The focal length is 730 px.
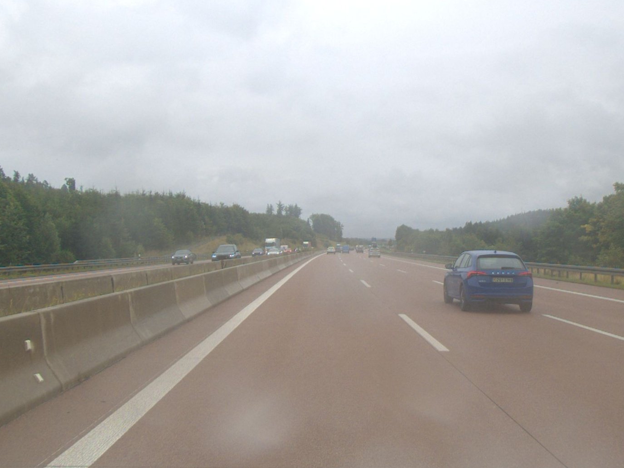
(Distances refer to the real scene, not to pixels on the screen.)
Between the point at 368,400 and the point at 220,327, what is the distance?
22.5 feet

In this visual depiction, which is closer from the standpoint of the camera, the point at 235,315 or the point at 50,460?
the point at 50,460

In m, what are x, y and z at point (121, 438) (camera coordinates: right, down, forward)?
(-1.50, 1.54, 5.84)

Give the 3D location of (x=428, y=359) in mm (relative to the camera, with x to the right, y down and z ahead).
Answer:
(1589, 1636, 9895)

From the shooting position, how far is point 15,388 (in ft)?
22.0

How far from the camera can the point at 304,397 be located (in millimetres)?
7406

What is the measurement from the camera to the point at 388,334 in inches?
507

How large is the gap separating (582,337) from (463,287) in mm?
5696

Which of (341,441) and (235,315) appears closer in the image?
(341,441)

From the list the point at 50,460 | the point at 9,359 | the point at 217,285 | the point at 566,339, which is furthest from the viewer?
the point at 217,285

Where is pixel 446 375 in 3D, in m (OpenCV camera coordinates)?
(1.62, 1.63, 8.72)

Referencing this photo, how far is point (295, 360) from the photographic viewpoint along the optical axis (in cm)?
978

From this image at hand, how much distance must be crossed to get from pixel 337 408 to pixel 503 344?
5.52 metres

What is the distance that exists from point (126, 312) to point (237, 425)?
16.8 ft

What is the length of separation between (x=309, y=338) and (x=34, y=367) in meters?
5.62

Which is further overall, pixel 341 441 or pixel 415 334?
pixel 415 334

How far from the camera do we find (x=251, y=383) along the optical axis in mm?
8258

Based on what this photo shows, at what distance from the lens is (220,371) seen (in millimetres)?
9031

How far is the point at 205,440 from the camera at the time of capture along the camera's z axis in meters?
5.74

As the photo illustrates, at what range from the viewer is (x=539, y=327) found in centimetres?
1425

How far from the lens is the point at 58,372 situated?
7.70 metres

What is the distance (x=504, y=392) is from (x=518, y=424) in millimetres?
1489

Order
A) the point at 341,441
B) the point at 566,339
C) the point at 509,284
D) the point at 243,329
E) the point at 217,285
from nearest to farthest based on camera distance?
the point at 341,441, the point at 566,339, the point at 243,329, the point at 509,284, the point at 217,285
